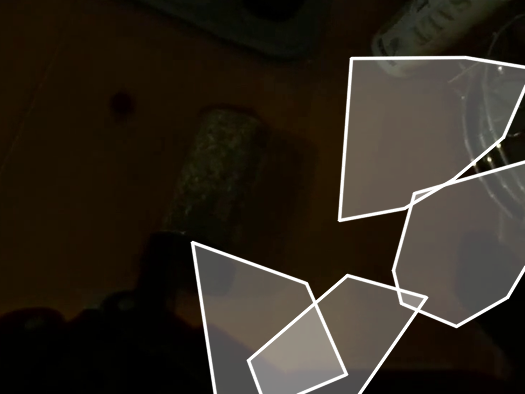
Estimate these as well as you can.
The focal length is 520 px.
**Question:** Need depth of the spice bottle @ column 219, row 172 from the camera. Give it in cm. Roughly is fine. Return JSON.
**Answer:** {"result_cm": 25}

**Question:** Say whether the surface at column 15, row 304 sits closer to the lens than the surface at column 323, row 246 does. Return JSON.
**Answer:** {"result": true}

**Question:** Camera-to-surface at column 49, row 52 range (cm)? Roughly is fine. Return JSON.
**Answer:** {"result_cm": 27}

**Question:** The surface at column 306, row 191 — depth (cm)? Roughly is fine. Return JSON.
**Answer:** {"result_cm": 31}

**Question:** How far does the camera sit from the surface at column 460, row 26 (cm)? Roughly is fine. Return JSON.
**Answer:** {"result_cm": 31}

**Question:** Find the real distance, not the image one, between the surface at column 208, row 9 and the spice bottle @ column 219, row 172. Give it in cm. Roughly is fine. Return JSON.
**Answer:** {"result_cm": 12}

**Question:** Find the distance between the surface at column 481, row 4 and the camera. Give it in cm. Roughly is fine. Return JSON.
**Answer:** {"result_cm": 30}

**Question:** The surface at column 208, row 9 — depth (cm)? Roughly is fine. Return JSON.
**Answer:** {"result_cm": 31}

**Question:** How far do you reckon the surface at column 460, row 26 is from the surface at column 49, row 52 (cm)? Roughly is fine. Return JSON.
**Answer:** {"result_cm": 23}

